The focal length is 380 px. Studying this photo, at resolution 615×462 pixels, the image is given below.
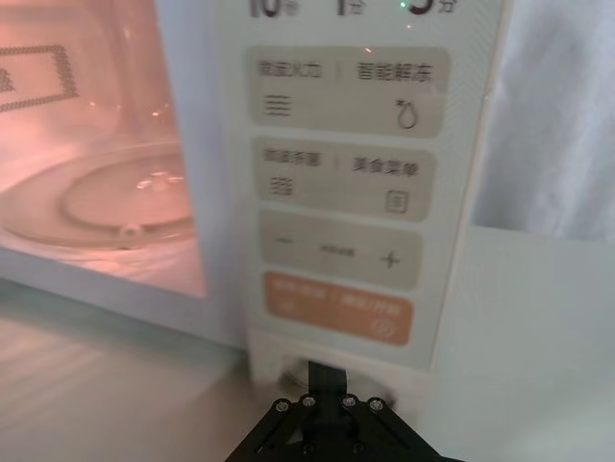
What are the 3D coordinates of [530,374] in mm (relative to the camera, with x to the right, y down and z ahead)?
(133, 84, 223)

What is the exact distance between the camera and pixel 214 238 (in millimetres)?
150

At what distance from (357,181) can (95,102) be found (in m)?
0.437

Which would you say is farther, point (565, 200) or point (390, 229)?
point (565, 200)

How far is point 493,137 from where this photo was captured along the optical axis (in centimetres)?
40.8

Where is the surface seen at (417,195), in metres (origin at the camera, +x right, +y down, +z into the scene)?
(0.033, -0.011, 0.112)

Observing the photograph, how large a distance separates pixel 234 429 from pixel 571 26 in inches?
16.82

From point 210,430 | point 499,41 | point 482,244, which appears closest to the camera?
point 499,41

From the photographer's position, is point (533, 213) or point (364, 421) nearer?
point (364, 421)

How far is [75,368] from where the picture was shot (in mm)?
228

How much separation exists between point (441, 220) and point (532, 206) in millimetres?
379

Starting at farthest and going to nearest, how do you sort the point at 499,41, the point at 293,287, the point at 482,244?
the point at 482,244 > the point at 293,287 > the point at 499,41

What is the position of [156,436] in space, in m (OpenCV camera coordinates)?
(-0.077, 0.103, 0.191)

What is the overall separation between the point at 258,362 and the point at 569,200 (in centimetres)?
39.9

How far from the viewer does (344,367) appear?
0.159 metres

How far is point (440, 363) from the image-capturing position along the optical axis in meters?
0.231

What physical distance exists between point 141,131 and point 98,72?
0.078m

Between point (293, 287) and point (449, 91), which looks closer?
point (449, 91)

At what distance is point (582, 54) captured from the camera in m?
0.348

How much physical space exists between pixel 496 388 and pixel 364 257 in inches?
5.83

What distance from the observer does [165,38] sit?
0.117 m

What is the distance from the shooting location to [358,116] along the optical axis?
10.7cm

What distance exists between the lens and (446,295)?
0.419 ft
